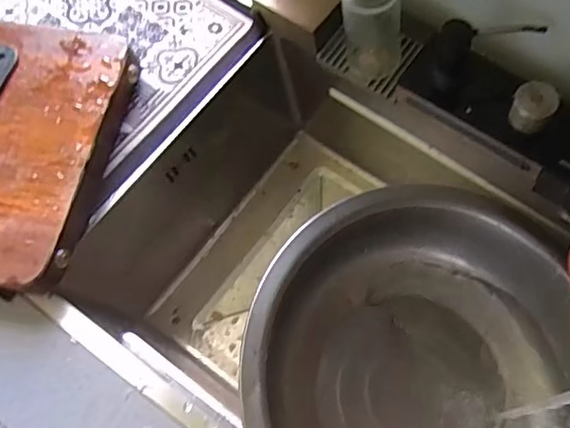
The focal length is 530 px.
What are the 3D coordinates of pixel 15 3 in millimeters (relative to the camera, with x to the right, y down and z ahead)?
(-302, -240, 682)

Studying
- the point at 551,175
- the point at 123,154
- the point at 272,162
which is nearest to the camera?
the point at 551,175

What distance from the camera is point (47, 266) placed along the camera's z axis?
0.521 m

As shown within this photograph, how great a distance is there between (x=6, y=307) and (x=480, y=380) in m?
0.503

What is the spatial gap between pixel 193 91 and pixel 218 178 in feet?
0.483

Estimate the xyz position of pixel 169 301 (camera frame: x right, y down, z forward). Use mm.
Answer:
(-146, 117, 728)

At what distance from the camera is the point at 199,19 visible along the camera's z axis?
0.637m

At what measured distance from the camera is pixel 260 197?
765 millimetres

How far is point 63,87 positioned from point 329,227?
0.322 metres

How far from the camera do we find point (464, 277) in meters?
0.536

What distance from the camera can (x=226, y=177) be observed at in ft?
2.400

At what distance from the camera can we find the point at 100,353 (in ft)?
1.698

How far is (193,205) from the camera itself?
703 millimetres

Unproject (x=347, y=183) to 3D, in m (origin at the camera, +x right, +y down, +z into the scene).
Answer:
(0.091, -0.042, 0.751)

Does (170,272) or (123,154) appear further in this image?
(170,272)

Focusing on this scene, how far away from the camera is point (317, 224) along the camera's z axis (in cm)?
44.9

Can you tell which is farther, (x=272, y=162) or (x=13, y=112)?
(x=272, y=162)

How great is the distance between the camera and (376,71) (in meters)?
0.566

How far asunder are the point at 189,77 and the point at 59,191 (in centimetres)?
18.0

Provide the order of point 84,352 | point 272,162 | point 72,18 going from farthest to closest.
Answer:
point 272,162 > point 72,18 > point 84,352

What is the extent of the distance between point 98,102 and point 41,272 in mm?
178

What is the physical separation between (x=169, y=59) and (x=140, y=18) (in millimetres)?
69

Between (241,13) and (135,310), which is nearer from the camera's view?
(241,13)
